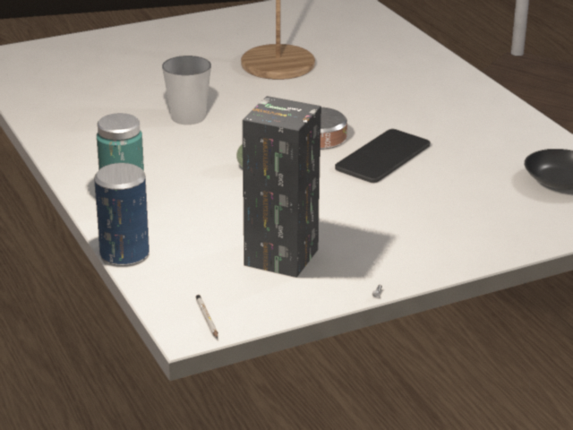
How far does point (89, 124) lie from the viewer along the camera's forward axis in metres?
2.140

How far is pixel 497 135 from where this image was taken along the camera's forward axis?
211.6 cm

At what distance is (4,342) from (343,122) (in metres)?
1.144

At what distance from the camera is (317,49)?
94.70 inches

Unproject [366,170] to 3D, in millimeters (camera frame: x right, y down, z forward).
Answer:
(118, -65, 1996)

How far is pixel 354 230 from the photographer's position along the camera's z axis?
186.2cm

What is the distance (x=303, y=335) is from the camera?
1.672 m

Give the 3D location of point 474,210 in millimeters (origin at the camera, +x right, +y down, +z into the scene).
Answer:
(265, -6, 1911)

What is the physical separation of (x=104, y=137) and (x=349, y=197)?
0.361 m

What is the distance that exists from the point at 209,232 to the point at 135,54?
2.069 ft

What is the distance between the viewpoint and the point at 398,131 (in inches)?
83.03

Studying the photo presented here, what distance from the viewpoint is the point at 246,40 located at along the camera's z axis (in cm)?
243.9

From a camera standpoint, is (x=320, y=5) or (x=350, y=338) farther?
(x=350, y=338)

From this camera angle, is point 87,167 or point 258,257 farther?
point 87,167

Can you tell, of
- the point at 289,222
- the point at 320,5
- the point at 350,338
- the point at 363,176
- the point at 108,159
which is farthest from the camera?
the point at 350,338

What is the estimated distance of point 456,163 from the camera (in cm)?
203.5

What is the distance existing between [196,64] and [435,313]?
42.01 inches
